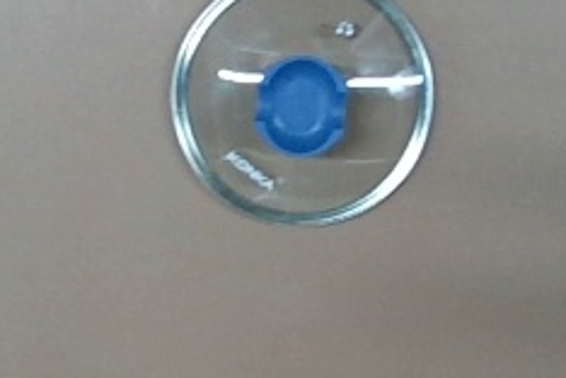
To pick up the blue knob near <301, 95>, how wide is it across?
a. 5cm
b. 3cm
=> a
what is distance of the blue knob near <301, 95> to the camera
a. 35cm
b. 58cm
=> b
